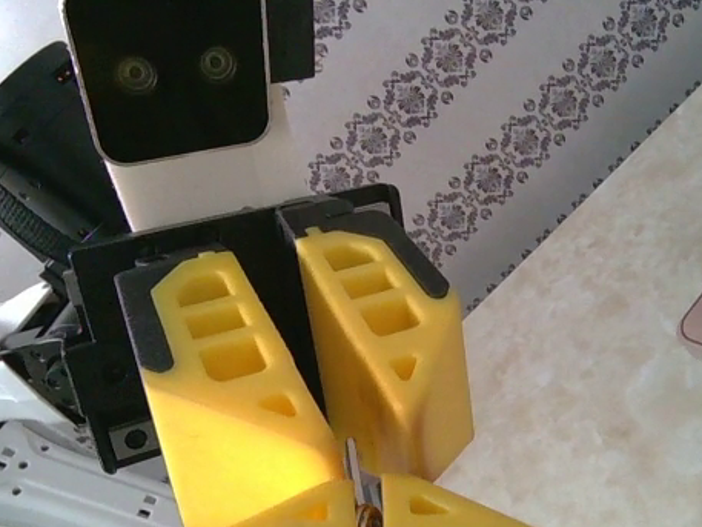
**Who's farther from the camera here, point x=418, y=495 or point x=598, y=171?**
point x=598, y=171

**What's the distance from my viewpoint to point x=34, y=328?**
29.4 centimetres

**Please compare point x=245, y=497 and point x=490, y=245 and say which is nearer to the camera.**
point x=245, y=497

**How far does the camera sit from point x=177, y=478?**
10.7 centimetres

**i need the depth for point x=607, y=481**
40.9 centimetres

